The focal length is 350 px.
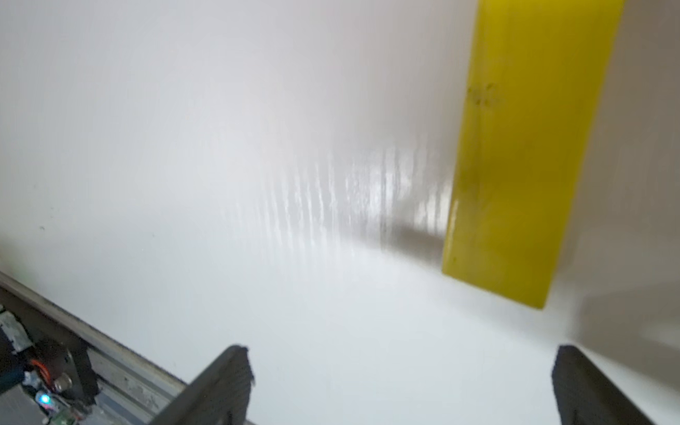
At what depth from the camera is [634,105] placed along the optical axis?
0.230 feet

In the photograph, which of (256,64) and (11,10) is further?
(11,10)

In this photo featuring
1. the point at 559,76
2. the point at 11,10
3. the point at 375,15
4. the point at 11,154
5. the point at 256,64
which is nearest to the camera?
the point at 559,76

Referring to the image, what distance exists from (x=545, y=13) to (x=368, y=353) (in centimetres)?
12.4

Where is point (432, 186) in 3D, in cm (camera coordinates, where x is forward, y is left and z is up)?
(10.3, -2.9, 0.7)

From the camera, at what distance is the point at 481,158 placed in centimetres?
8.3

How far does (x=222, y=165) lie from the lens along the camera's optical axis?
0.489 ft

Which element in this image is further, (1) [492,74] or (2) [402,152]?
(2) [402,152]

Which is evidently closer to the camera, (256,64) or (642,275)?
(642,275)

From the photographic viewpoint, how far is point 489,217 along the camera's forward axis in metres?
0.086

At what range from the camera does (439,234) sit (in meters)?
0.108

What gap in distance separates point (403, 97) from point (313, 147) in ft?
0.126

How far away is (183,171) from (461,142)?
0.413 feet

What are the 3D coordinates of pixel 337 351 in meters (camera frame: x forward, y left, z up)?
(0.152, -0.001, -0.053)

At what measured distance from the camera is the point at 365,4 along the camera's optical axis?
0.304 feet

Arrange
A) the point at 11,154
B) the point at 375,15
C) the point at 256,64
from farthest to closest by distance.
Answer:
the point at 11,154, the point at 256,64, the point at 375,15

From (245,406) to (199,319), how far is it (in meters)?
0.105

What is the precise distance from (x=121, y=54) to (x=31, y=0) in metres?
0.066

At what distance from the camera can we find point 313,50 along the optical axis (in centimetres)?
10.8

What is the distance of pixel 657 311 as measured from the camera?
8.2cm

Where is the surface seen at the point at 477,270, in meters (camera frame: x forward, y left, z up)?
(0.093, -0.038, -0.015)

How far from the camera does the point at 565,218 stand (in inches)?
3.01

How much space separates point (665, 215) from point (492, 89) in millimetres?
51
